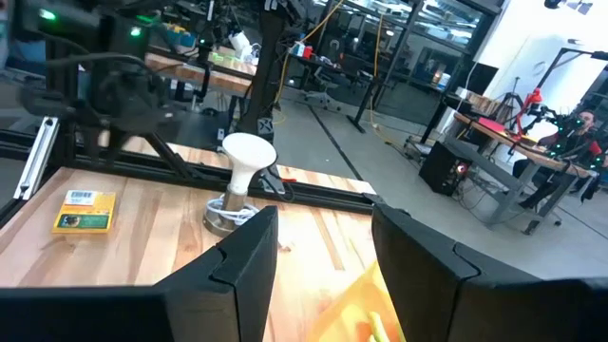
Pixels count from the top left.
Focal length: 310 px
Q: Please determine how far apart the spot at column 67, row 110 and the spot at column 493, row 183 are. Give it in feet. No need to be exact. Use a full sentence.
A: A straight line from the spot at column 67, row 110 to the spot at column 493, row 183 would be 12 feet long.
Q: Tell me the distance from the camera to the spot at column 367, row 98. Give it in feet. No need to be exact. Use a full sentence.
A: The range from the camera to the spot at column 367, row 98 is 16 feet.
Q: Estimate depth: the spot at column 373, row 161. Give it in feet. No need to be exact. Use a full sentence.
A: The depth of the spot at column 373, row 161 is 12 feet.
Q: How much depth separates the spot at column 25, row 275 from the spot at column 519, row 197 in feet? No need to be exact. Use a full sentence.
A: The additional distance from the camera to the spot at column 519, row 197, beyond the spot at column 25, row 275, is 9 feet.
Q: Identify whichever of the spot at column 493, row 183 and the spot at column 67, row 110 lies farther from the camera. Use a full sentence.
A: From the camera's viewpoint, the farther of the spot at column 493, row 183 and the spot at column 67, row 110 is the spot at column 493, row 183.
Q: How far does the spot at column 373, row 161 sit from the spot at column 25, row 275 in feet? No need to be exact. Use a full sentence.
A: The distance separating the spot at column 25, row 275 and the spot at column 373, row 161 is roughly 12 feet.
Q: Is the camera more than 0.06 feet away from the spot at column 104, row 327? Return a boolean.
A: true
